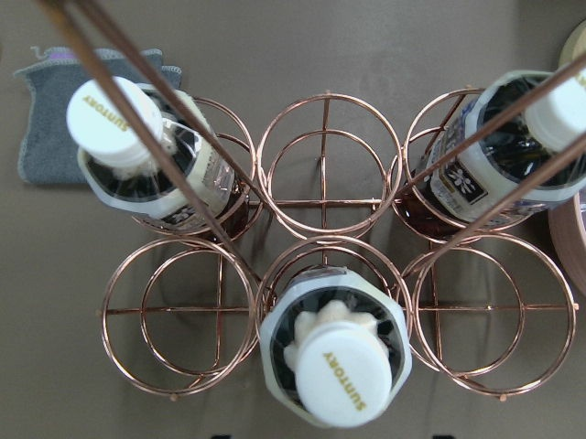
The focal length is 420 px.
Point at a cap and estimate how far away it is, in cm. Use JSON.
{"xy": [342, 369], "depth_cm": 13.3}
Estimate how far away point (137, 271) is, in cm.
35.8
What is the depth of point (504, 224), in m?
0.24
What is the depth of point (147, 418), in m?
0.34
